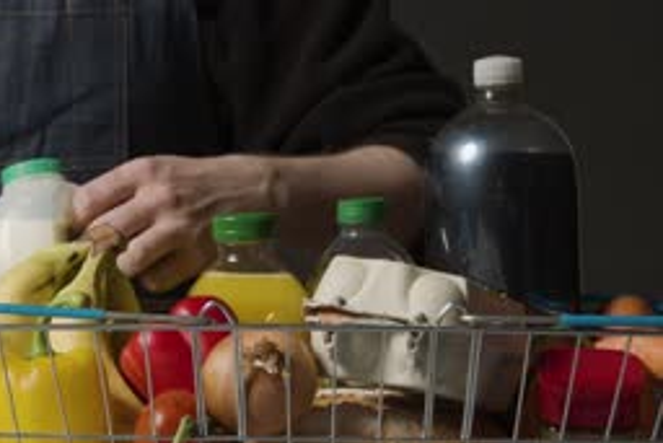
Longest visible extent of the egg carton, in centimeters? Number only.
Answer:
14
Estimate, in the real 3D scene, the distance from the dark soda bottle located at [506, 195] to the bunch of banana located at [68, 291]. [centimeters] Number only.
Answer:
35
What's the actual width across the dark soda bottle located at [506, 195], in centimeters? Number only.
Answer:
10
